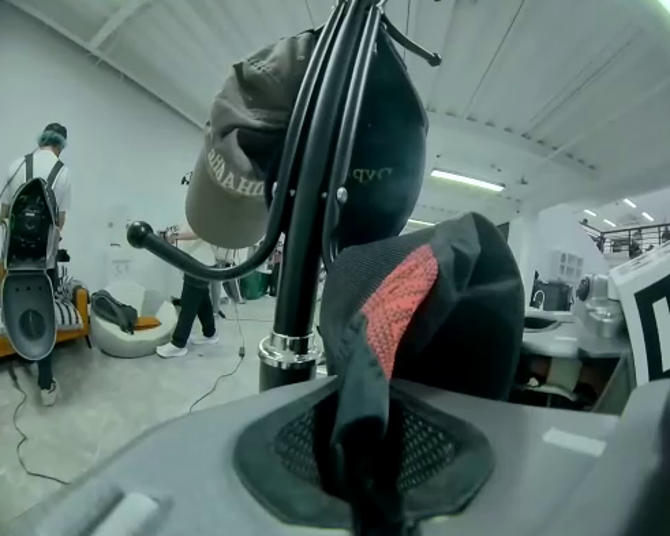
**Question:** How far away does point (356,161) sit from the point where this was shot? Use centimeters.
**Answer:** 16.0 centimeters

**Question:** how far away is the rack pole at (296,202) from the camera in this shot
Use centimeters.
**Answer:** 15.0 centimeters

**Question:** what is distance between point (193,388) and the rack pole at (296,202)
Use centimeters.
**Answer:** 177.4 centimeters

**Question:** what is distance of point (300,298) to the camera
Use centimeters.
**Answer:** 15.2 centimeters

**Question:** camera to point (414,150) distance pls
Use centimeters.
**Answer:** 15.9 centimeters

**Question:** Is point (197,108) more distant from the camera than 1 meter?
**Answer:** yep

